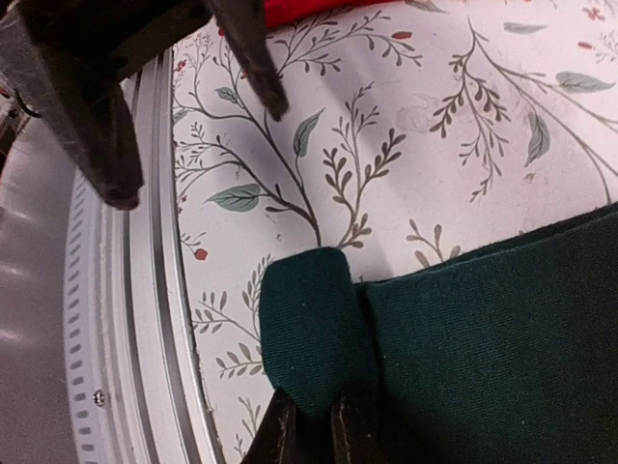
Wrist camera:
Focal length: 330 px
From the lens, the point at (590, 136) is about 3.8 inches away.
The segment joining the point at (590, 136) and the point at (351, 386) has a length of 5.1 inches.
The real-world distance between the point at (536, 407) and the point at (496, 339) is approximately 1.0 inches.
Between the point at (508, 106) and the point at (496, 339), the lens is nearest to the point at (496, 339).
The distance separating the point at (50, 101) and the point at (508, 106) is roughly 6.3 inches.
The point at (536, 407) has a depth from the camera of 2.7 inches.
